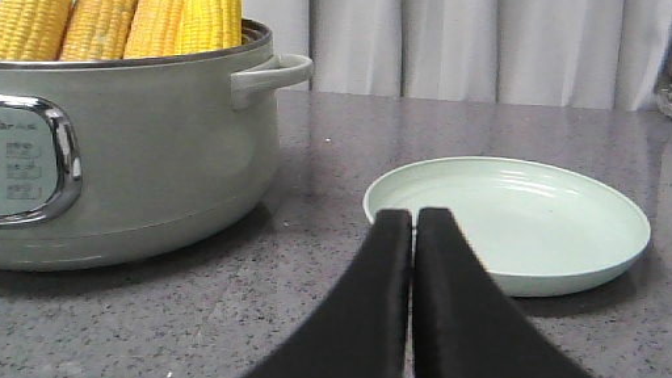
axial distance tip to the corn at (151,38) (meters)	0.380
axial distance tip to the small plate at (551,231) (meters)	0.303
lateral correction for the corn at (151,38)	left
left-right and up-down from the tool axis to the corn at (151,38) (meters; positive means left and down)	(0.195, 0.067)
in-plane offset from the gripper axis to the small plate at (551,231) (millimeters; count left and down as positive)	(-102, 191)
